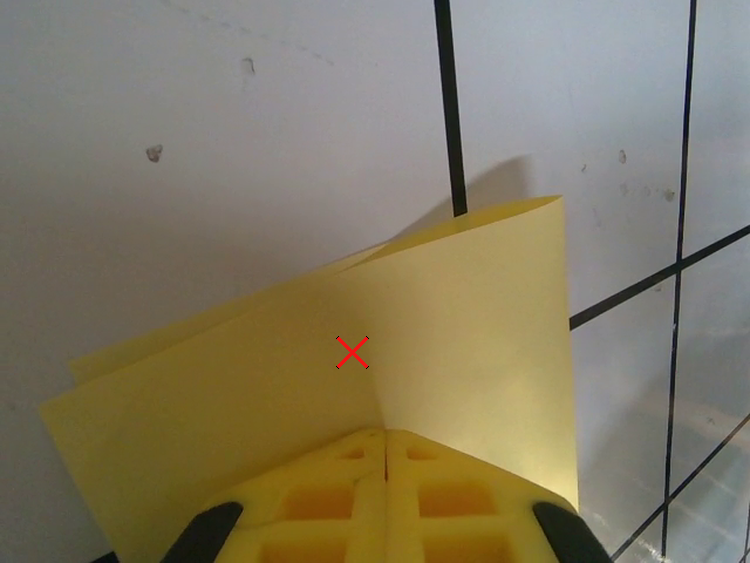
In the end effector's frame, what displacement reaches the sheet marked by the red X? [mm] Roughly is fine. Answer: 5 to the left, 24 up, 1 forward
